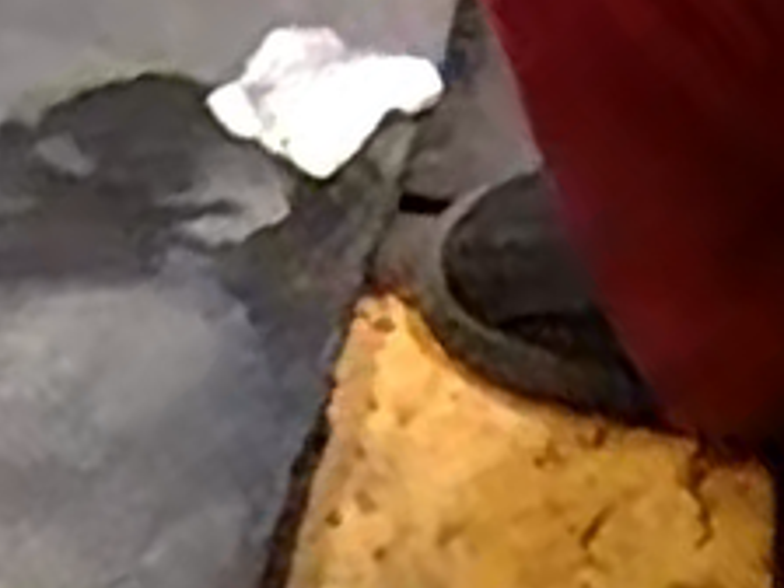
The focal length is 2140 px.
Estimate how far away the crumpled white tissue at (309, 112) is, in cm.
82.1
